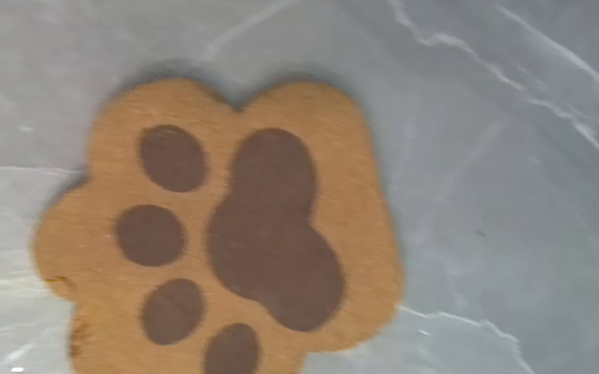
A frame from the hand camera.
Work out which of point (21, 76) and point (454, 79) is closer to the camera.
Options: point (21, 76) | point (454, 79)
Answer: point (21, 76)
Is the flat paw coaster at (218, 250) at less than 65 millimeters from the camera?
Options: Yes | No
Answer: No
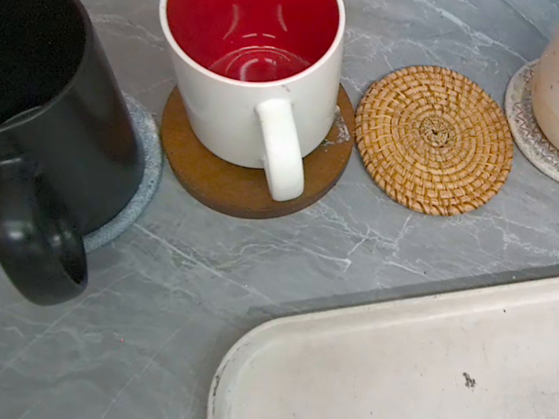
Is the grey coaster at (145, 192) at less than 500 millimeters from the camera?
Options: Yes | No
Answer: Yes
